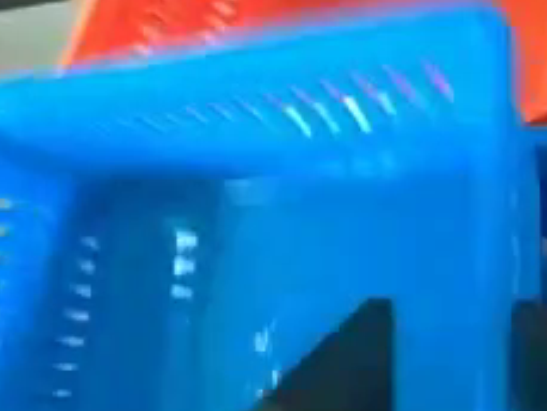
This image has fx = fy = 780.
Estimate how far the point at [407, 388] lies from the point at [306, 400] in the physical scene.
10.9 cm

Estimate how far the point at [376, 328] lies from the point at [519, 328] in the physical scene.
1.8 cm

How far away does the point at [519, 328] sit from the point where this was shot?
9.5 cm

